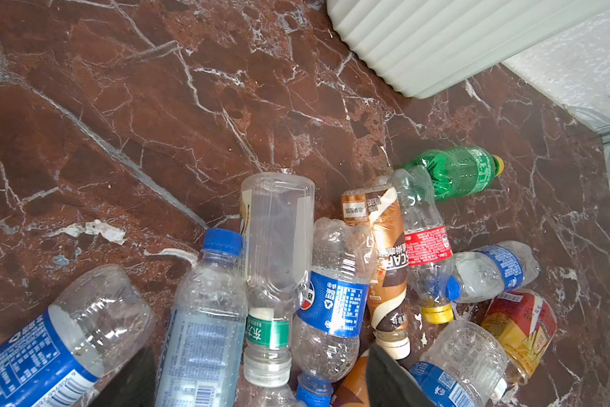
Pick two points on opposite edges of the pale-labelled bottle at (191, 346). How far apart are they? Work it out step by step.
Real span: about 5.6 cm
Edge pixels: (164, 343), (241, 354)
Apparent span = sqrt((241 - 164)^2 + (354 - 343)^2) = 78 px
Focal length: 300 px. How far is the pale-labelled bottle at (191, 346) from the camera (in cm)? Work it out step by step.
Depth = focal length * real span / apparent span = 300 * 5.6 / 78 = 21.5 cm
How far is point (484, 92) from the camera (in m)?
0.53
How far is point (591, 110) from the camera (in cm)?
65.9
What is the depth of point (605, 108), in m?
0.65
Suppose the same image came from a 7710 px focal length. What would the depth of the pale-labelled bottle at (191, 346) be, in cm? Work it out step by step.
Depth = focal length * real span / apparent span = 7710 * 5.6 / 78 = 553.5 cm
